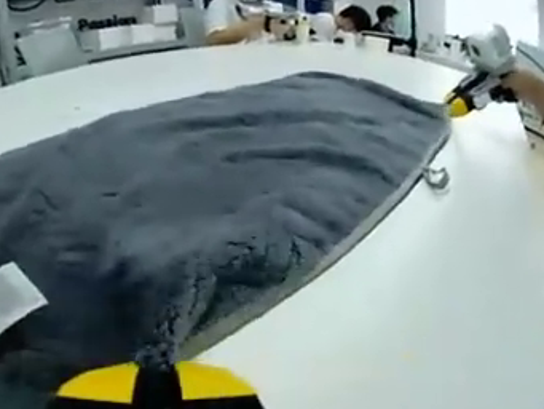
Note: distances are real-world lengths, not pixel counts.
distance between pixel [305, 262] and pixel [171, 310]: 7.7 cm.
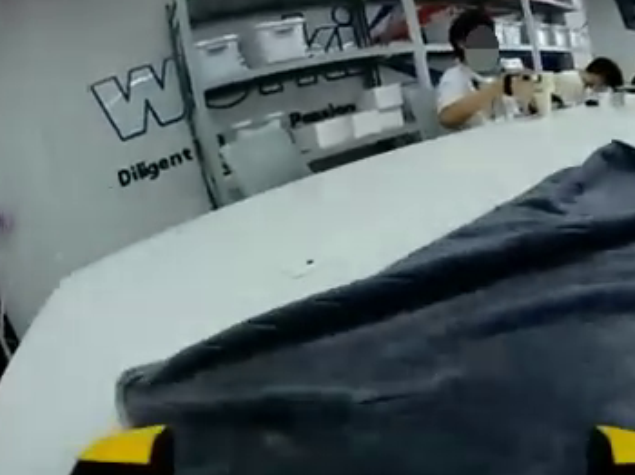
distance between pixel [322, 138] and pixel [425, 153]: 143.5 cm.
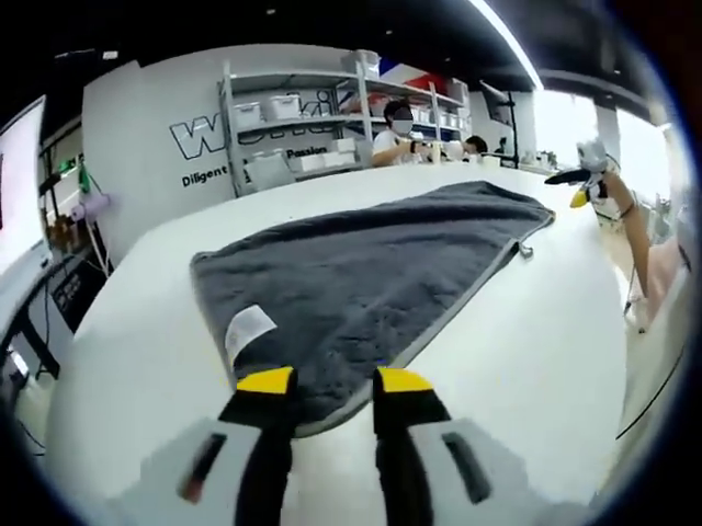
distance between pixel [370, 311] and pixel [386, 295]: 2.6 cm.
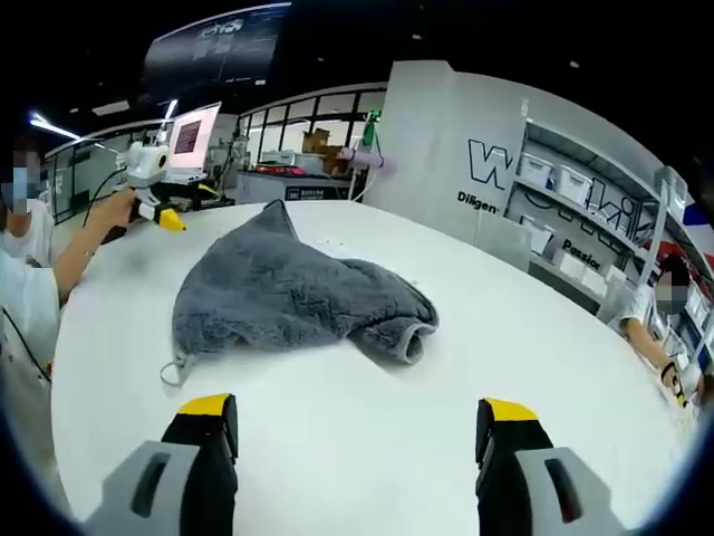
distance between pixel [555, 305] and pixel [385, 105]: 307.2 cm.
